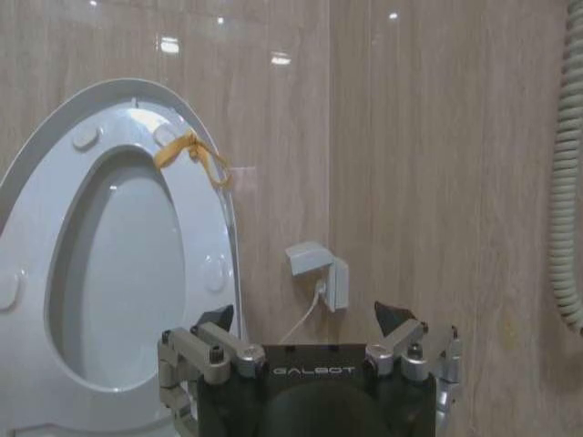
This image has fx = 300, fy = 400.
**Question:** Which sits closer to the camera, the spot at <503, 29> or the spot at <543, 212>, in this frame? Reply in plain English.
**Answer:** Going with the spot at <543, 212>.

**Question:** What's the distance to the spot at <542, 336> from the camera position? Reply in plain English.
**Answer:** Its depth is about 30.4 cm.

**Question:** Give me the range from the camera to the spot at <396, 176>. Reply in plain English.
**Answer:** Depth: 57.0 cm.

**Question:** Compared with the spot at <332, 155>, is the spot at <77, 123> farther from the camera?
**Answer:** No.

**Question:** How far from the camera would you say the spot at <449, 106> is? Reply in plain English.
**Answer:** Approximately 43.5 cm.

